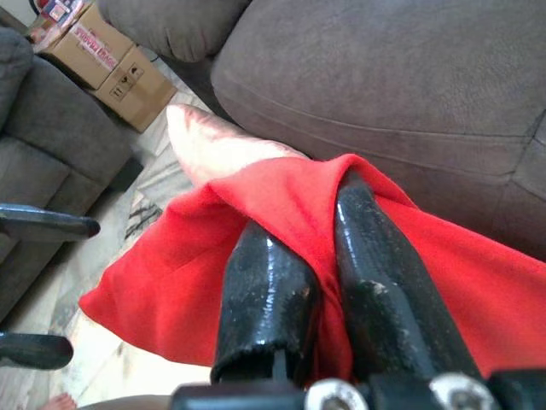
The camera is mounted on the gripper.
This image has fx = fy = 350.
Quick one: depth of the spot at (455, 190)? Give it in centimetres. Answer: Looks like 37.7 centimetres.
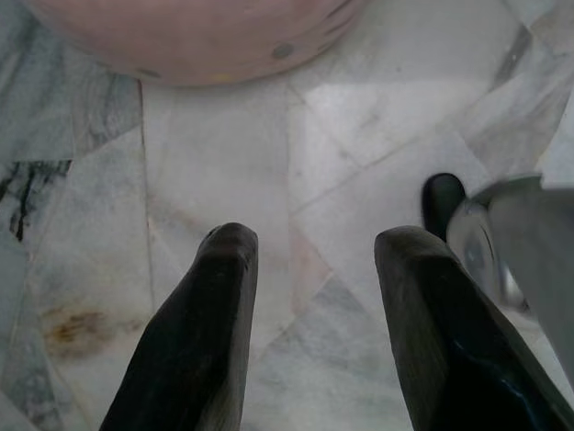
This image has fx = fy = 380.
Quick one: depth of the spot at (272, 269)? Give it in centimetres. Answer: Looks like 66.0 centimetres.
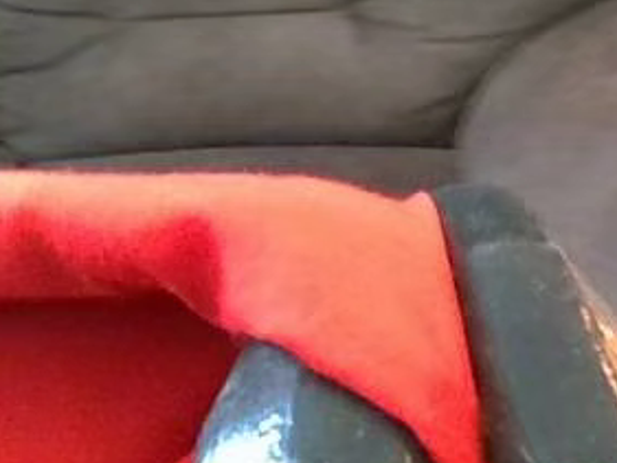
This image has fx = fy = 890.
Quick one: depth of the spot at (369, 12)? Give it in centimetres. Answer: Looks like 84.2 centimetres.
